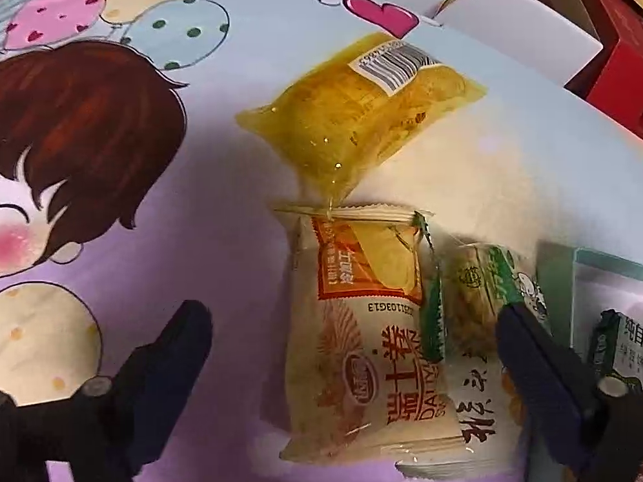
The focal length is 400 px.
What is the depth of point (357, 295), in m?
0.129
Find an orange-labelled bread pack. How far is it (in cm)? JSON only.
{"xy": [366, 335], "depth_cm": 12.4}
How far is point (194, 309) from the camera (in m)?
0.101
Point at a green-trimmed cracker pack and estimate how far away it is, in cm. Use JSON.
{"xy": [489, 290], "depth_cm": 14.6}
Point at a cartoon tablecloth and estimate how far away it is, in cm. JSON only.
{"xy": [40, 341], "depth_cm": 10.8}
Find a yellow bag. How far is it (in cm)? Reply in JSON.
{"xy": [359, 110], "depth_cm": 15.4}
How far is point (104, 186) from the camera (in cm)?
14.4
